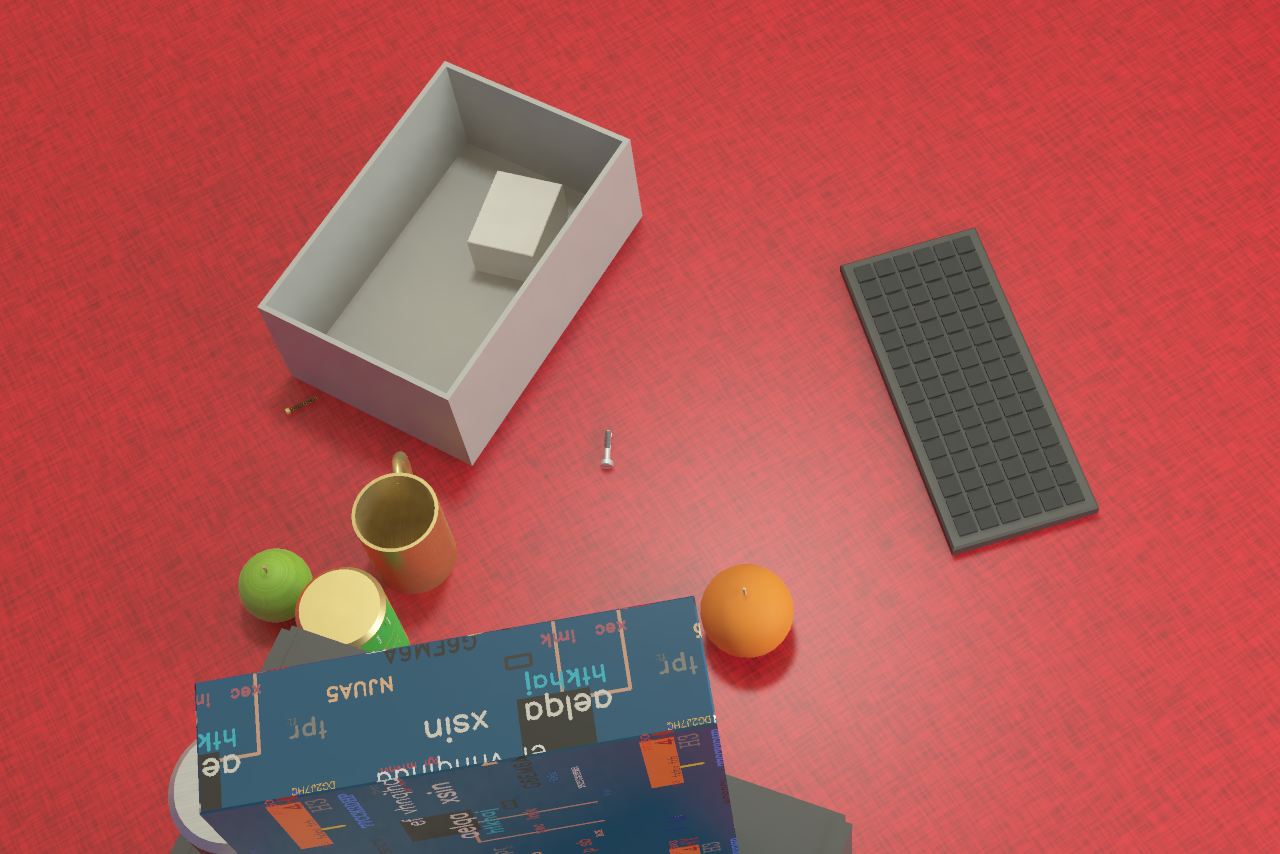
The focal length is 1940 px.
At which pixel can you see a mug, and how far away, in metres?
[401,523], 1.699 metres

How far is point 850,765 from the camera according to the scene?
5.126ft

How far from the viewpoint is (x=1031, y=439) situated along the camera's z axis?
1667mm

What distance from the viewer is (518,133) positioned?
5.972 ft

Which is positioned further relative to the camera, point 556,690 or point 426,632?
point 426,632

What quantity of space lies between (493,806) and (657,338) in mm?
1030

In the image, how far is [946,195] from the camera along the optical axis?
5.952 ft

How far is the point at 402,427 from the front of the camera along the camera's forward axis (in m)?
1.740

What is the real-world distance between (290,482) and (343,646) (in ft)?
2.176

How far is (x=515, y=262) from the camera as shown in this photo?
1782mm

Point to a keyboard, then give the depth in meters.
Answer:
(967, 392), 1.694 meters

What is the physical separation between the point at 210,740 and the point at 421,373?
1.046 metres

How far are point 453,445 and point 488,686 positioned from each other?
976 mm

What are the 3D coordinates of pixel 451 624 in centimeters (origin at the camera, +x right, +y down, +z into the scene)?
(-16.1, 16.8, 165.3)

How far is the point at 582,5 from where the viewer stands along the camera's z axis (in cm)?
196.4

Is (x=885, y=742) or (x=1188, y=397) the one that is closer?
(x=885, y=742)

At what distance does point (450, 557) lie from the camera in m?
1.664

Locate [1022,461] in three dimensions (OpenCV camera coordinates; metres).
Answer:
(0.328, 0.030, 1.661)

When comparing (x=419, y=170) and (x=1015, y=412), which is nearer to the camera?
(x=1015, y=412)
